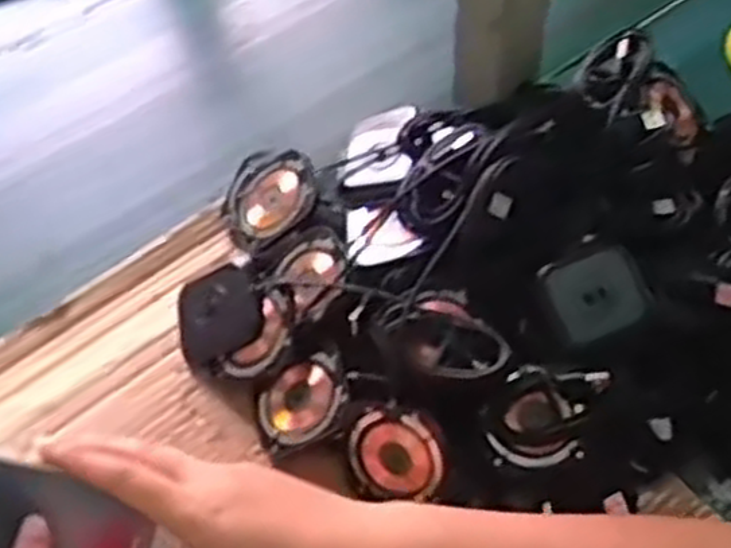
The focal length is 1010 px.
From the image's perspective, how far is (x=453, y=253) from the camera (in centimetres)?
55.6

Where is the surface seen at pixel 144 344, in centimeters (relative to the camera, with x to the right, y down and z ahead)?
(-13.3, 4.2, 61.4)

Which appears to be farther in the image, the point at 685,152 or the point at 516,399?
the point at 685,152

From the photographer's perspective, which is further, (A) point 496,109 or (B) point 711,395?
(A) point 496,109

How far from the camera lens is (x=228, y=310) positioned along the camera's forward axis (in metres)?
0.594

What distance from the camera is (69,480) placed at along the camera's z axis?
0.477 meters

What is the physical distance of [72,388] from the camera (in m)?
0.600

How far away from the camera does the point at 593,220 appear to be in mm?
579

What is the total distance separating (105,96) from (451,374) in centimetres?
40.7

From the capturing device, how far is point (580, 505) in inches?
21.38

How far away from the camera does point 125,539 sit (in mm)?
485

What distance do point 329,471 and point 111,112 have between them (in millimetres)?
378

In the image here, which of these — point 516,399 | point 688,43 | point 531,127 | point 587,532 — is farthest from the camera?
point 688,43

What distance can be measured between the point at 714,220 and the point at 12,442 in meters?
0.441

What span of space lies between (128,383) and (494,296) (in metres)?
0.222

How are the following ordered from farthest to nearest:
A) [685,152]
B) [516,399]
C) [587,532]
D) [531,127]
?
[685,152], [531,127], [516,399], [587,532]

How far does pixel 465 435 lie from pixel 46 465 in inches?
8.36

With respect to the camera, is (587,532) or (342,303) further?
(342,303)

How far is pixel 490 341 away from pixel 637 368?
82 mm

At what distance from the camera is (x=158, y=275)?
2.136 ft

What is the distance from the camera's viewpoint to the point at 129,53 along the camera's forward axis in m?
0.809

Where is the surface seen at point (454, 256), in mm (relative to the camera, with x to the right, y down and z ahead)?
(49, -10, 557)

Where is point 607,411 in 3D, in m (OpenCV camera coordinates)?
(0.132, 0.075, 0.541)
